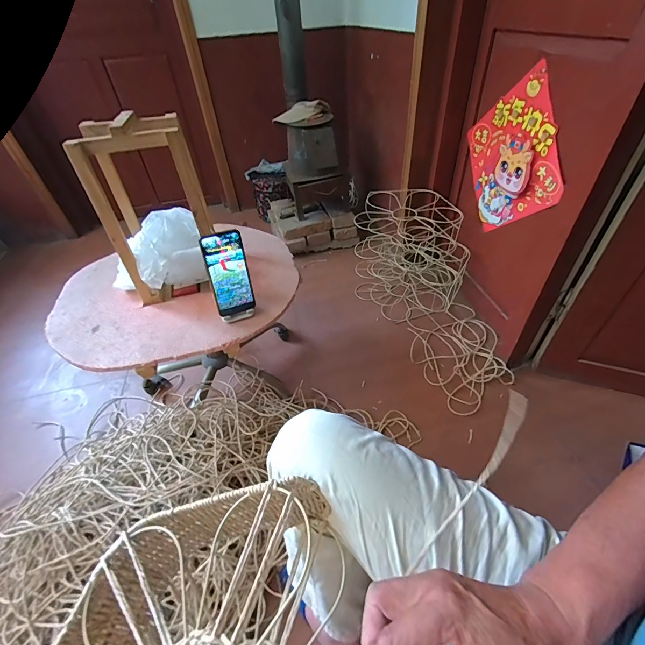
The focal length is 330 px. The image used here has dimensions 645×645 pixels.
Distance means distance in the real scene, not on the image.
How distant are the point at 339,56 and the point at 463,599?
180.1 cm

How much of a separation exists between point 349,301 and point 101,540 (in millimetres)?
982

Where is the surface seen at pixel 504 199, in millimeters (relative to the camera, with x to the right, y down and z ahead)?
(535, -360, 966)

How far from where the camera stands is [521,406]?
0.406m

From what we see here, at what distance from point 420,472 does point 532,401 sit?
0.708 meters

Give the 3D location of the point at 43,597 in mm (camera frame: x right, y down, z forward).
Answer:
(-506, 501, 620)

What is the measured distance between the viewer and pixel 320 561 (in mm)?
466

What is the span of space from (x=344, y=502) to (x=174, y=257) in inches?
22.39

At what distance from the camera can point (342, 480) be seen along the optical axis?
374 millimetres

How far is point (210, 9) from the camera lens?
4.111ft

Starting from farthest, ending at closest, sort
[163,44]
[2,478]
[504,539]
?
1. [163,44]
2. [2,478]
3. [504,539]

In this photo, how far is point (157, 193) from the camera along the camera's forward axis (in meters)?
1.838

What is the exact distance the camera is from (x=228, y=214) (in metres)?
1.828

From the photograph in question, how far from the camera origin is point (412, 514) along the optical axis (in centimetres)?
36.4

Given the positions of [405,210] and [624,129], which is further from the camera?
[405,210]

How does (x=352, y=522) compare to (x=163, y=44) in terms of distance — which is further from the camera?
(x=163, y=44)

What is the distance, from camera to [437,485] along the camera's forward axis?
392mm

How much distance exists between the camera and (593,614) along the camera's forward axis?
24.3 cm

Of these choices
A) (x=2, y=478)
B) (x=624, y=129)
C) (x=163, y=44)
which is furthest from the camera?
(x=163, y=44)

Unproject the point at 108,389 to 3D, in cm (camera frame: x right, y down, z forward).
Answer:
(-69.5, 21.8, 110.2)

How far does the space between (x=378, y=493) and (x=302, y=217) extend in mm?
1308

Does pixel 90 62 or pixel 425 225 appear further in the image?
pixel 90 62

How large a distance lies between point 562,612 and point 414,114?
116.5 cm
